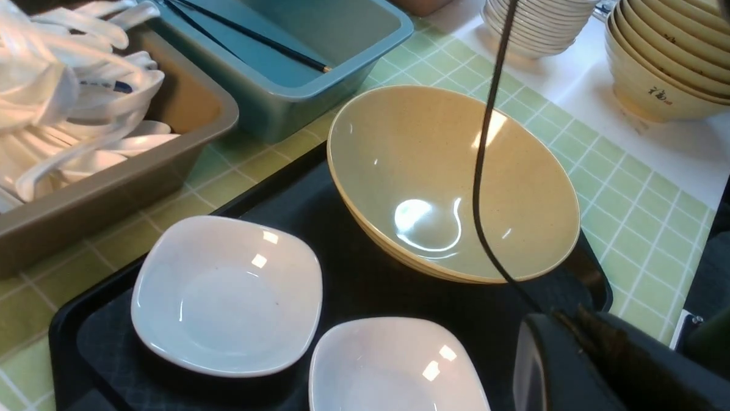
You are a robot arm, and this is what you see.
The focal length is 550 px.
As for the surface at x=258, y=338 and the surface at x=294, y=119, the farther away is the surface at x=294, y=119.
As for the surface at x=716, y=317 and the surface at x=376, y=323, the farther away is the surface at x=716, y=317.
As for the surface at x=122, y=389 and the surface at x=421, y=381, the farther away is the surface at x=421, y=381.
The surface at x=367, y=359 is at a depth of 16.2 inches.
